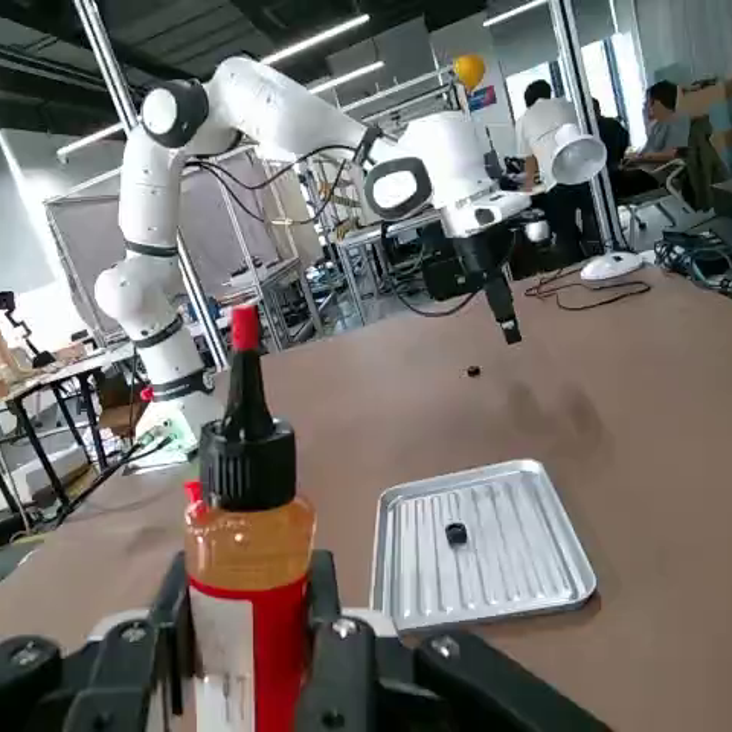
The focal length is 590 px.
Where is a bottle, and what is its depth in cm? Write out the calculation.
Location: (249, 525)
Edge pixels: (186, 518), (314, 518)
Apparent size = 314 − 186 = 128 px
Real size ≈ 2.8 cm
Depth = focal length × real size / apparent size = 590 × 2.8 / 128 = 12.9 cm
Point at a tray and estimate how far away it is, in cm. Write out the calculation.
Location: (520, 565)
Edge pixels: (373, 558), (573, 530)
Apparent size = √((573 − 373)² + (558 − 530)²) = 202 px
Real size ≈ 19.9 cm
Depth = focal length × real size / apparent size = 590 × 19.9 / 202 = 58.1 cm
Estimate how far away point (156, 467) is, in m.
1.17
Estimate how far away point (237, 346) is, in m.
0.13
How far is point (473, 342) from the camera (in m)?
1.24
